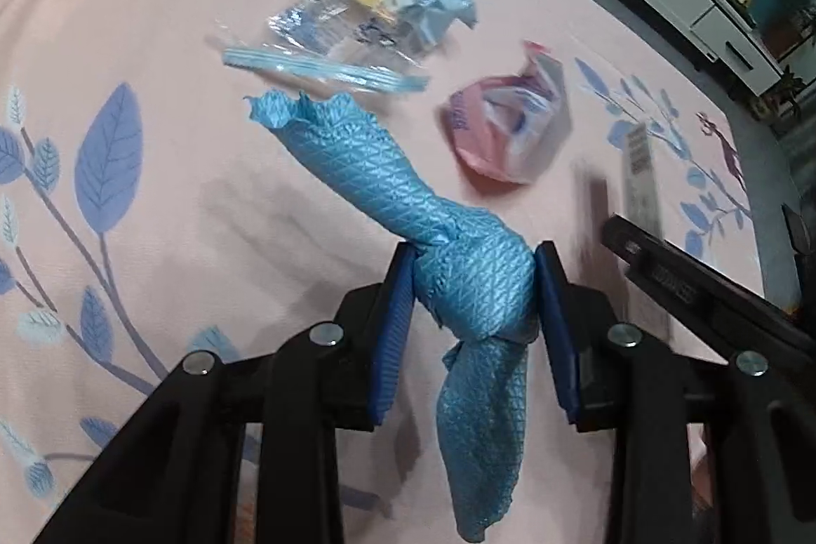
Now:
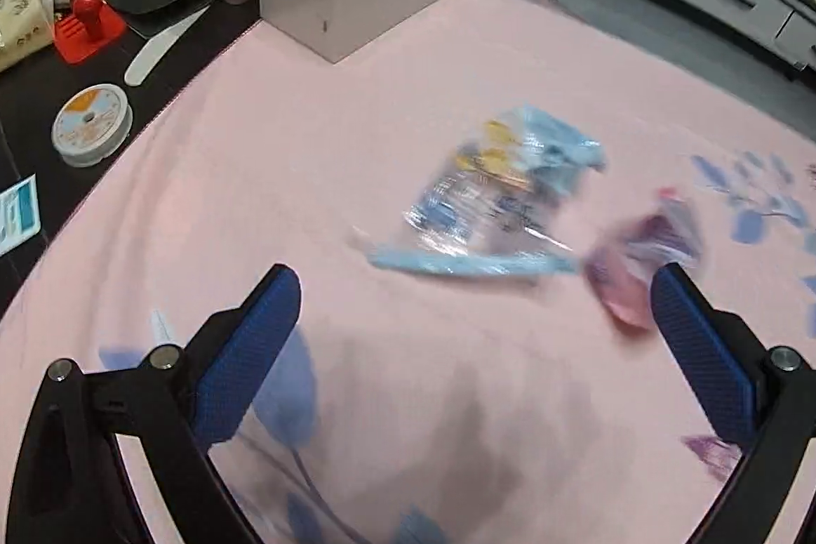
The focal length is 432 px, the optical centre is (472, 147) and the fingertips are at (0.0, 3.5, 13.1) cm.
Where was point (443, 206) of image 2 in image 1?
[306, 22]
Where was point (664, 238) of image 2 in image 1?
[525, 85]
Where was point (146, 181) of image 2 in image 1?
out of view
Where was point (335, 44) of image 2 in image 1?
out of view
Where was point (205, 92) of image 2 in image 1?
out of view
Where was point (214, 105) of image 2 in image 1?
out of view
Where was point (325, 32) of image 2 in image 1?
out of view
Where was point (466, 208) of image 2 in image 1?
[328, 28]
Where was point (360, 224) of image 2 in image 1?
[225, 28]
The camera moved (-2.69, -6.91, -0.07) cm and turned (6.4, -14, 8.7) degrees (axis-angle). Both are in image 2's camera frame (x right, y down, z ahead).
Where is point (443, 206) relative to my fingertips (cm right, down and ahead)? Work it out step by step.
Same point in image 1: (306, 22)
Lens distortion: large, but it has little effect on this depth
With the camera's turn undone = (306, 22) rotated by (-6.4, 14, -8.7) degrees = (409, 95)
Disparity in y = 95 - 206 = -111 px
Pixels from centre = 95 - 147 = -52 px
Depth = (focal length · move down - pixels from centre · move ahead) / disparity = (432 · (-6.91) - (-52) · (-0.07)) / (-111) = (-2985.12 - 3.64) / (-111) = -2988.76 / (-111) = 26.9 cm
Right of the camera = (x - centre x) · depth / focal length = (443 - 472) · 26.9 / 432 = -1.8 cm
Down from the camera = (y - centre y) · depth / focal length = (206 - 147) · 26.9 / 432 = 3.7 cm
From the fingertips = (right, down, depth) - fingertips = (-1.8, 3.7, 26.9) - (0.0, 3.5, 13.1) = (-1.8, 0.2, 13.8) cm
Between the fingers? no
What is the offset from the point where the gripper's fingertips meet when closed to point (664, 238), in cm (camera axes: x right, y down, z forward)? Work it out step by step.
Same point in image 1: (525, 85)
Lens distortion: large, but it has little effect on this depth
With the camera's turn undone = (525, 85) rotated by (-6.4, 14, -8.7) degrees = (629, 116)
Disparity in y = 116 - 238 = -122 px
Pixels from centre = 116 - 147 = -31 px
Depth = (focal length · move down - pixels from centre · move ahead) / disparity = (432 · (-6.91) - (-31) · (-0.07)) / (-122) = (-2985.12 - 2.17) / (-122) = -2987.29 / (-122) = 24.5 cm
Right of the camera ≈ 11.9 cm
Down from the camera ≈ 5.6 cm
From the fingertips = (right, down, depth) - fingertips = (11.9, 5.6, 24.5) - (0.0, 3.5, 13.1) = (11.9, 2.1, 11.4) cm
Between the fingers? no
